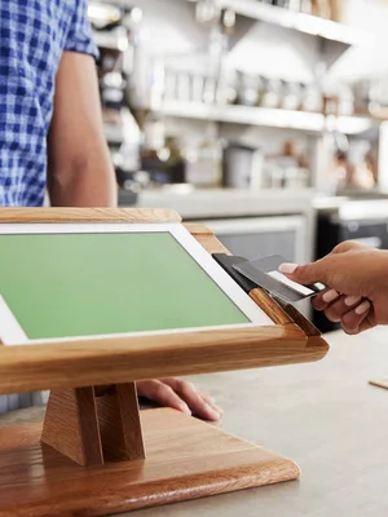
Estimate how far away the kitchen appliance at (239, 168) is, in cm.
434.0
